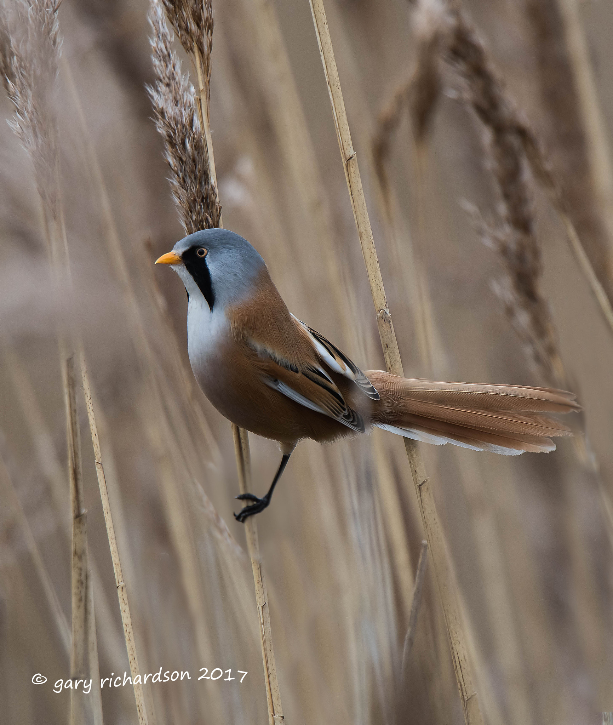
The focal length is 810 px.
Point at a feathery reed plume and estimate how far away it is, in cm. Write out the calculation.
Location: (511, 201)
Edge pixels: (462, 13), (548, 381)
Size in the image = √((548 − 462)² + (381 − 13)²) = 378 px
True size ≈ 15.6 cm
Depth = focal length × true size / size in the image = 810 × 15.6 / 378 = 33.4 cm
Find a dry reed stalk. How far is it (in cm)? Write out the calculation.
Location: (199, 218)
Edge pixels: (169, 0), (275, 720)
Size in the image = √((275 − 169)² + (720 − 0)²) = 728 px
True size ≈ 25.4 cm
Depth = focal length × true size / size in the image = 810 × 25.4 / 728 = 28.3 cm
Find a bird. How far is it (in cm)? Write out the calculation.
Location: (326, 379)
Edge pixels: (158, 263), (546, 451)
Size in the image = √((546 − 158)² + (451 − 263)²) = 431 px
True size ≈ 15.7 cm
Depth = focal length × true size / size in the image = 810 × 15.7 / 431 = 29.5 cm
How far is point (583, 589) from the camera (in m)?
0.411
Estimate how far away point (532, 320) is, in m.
0.332
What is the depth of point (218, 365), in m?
0.283
